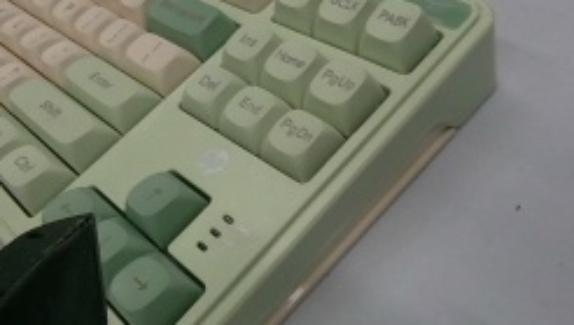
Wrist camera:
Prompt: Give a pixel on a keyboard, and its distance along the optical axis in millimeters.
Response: (187, 92), 164mm

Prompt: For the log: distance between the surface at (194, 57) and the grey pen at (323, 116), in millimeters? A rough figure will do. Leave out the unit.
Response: No grey pen in view

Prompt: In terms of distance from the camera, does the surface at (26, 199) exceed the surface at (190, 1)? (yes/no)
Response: No

